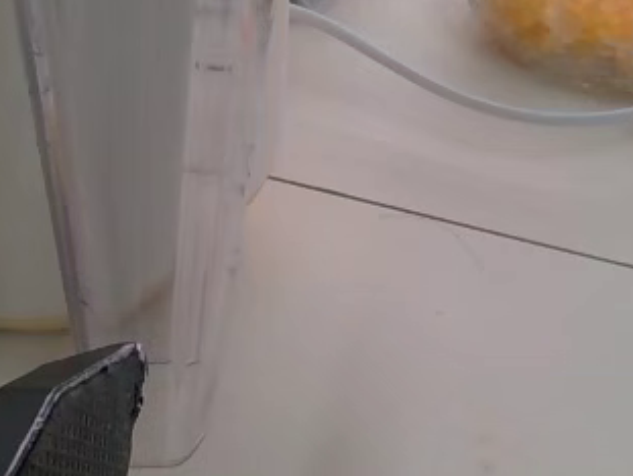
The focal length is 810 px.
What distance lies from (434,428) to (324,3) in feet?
0.793

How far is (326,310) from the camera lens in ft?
0.804

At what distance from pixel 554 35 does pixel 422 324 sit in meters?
0.191

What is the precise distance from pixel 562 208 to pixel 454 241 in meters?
0.056

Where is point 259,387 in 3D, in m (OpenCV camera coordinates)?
(-0.015, 0.041, 0.217)

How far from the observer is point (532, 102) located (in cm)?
36.8

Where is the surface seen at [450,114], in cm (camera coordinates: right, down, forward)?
(5.7, -5.2, 34.7)

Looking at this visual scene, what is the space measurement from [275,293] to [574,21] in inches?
8.39

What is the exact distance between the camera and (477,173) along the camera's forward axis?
0.318 metres

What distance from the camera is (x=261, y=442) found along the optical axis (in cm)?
20.4

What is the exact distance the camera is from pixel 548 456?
221 mm

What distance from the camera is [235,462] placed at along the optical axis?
7.76 inches

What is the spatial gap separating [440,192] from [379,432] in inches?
4.64

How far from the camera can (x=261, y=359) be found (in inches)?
8.84

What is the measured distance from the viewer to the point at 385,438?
8.42 inches

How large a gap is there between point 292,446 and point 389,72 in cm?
20.6

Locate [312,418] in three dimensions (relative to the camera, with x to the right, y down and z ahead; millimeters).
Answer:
(-1, 48, 213)

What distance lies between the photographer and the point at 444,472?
209mm
